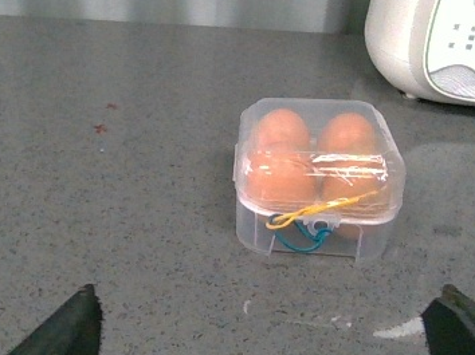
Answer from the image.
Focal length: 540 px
Is the box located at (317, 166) positioned to the left or right of the gripper in this frame? Tell me briefly.
Answer: Right, that's it.
